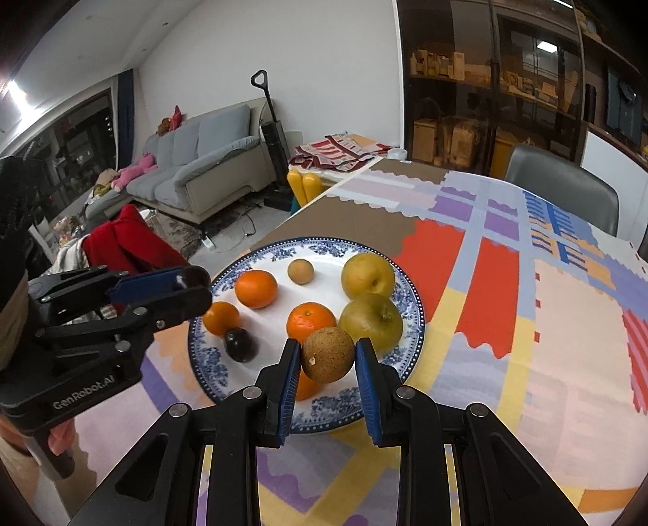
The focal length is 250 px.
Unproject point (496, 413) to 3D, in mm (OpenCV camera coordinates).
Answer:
(130, 104, 140)

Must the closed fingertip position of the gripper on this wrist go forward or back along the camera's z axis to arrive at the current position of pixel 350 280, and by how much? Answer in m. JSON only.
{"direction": "forward", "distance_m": 0.079}

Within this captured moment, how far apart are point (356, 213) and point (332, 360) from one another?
28.2 cm

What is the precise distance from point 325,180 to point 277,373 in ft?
3.793

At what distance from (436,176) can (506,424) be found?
465mm

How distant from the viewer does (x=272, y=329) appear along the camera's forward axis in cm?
21.9

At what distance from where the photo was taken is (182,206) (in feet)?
4.994

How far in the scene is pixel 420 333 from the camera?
19.0 centimetres

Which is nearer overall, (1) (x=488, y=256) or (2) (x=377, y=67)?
(1) (x=488, y=256)

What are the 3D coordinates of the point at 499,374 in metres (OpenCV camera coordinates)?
(0.144, 0.080, 0.162)

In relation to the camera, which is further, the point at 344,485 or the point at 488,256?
the point at 488,256

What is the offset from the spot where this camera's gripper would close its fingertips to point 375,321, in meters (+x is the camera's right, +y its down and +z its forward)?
(0.031, -0.007, 0.037)

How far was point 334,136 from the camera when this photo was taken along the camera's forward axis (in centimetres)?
137.3

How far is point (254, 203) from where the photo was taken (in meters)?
2.027

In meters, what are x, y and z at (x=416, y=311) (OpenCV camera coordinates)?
(0.077, 0.029, 0.207)

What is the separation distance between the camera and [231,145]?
1.518m

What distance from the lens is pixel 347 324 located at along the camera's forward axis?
174 mm

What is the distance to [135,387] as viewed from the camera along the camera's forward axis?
0.178 meters

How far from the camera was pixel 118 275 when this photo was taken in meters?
0.123

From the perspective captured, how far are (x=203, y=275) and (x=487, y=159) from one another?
1190mm

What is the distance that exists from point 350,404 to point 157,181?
2.666 m

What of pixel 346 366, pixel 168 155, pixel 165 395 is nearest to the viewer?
pixel 346 366

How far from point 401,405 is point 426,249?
24.6 cm

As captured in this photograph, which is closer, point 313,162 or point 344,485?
point 344,485

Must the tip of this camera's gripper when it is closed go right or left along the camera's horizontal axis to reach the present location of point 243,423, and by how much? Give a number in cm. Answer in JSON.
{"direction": "left", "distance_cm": 2.6}

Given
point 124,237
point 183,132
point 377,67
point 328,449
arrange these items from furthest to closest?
point 183,132
point 377,67
point 124,237
point 328,449

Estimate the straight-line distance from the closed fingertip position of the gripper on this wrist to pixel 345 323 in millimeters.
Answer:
48
